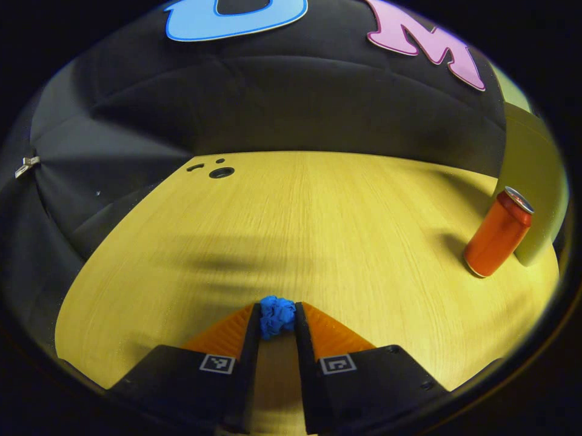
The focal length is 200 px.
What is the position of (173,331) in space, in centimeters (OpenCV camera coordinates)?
(-9.6, 10.9, 11.4)

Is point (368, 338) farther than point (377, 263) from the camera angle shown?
No

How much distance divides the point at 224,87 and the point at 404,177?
428mm

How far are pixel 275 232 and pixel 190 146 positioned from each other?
1.234 ft

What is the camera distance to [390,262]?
0.18 m

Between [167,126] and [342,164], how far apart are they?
1.388 feet

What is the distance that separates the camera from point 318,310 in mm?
122

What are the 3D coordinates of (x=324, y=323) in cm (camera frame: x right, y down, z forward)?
(2.2, 7.4, 10.3)

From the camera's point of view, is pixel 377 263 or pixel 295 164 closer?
pixel 377 263

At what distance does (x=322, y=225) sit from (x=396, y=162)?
1.154 ft

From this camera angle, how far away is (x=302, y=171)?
0.36m

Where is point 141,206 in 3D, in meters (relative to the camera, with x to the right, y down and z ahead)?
(-0.272, -0.026, 0.279)

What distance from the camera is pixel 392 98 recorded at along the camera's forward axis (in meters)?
0.29

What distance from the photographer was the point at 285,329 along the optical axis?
0.12 meters

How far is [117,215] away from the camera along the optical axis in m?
0.40

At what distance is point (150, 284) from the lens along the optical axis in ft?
0.49

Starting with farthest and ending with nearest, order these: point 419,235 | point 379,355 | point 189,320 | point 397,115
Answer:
point 397,115 → point 419,235 → point 189,320 → point 379,355

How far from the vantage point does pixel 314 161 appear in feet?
1.32

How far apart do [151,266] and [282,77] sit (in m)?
0.41

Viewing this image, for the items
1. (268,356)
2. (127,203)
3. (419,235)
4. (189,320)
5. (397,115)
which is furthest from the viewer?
(127,203)

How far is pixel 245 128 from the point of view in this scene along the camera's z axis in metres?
0.39

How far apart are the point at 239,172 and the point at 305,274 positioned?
277mm

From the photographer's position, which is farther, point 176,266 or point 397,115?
point 397,115
